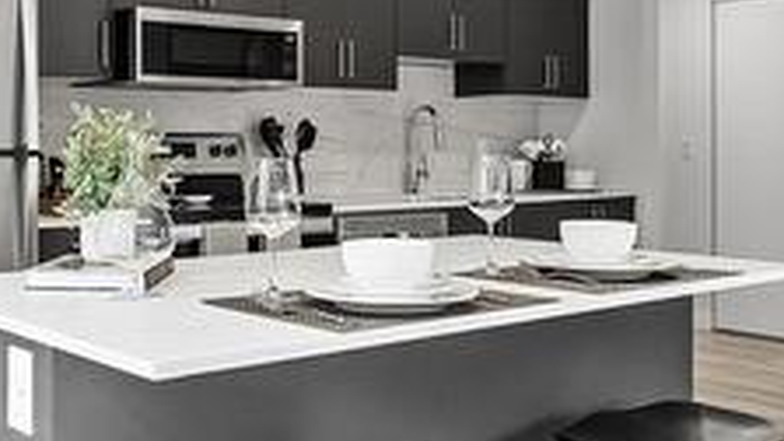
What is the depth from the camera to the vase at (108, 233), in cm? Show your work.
Edge pixels: (79, 235), (137, 235)
Real size across the line of sight ~ 10.1 cm
Apparent size = 137 - 79 = 58 px
Focal length ~ 1080 px
Distance = focal length * real size / apparent size = 1080 * 10.1 / 58 = 188.1 cm
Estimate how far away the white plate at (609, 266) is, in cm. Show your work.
Edge pixels: (523, 262), (678, 266)
Real size across the line of sight ~ 29.7 cm
Apparent size = sqrt((678 - 523)**2 + (266 - 262)**2) = 155 px
Distance = focal length * real size / apparent size = 1080 * 29.7 / 155 = 206.9 cm
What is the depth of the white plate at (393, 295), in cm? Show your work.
Edge pixels: (307, 298), (482, 291)
Real size across the line of sight ~ 26.4 cm
Apparent size = sqrt((482 - 307)**2 + (298 - 291)**2) = 175 px
Distance = focal length * real size / apparent size = 1080 * 26.4 / 175 = 162.9 cm
